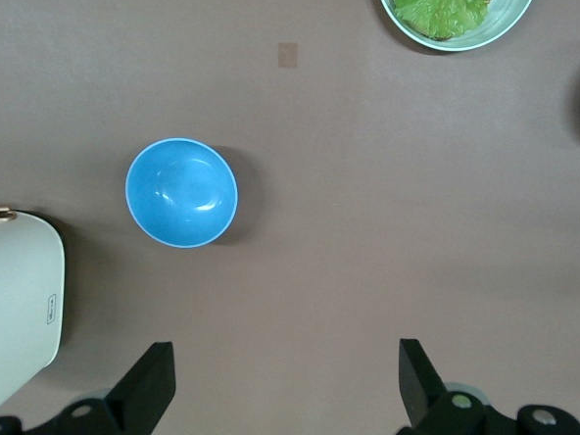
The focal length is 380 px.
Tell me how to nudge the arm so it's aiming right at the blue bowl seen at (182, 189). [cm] 16.2 cm left, then 5.2 cm up.
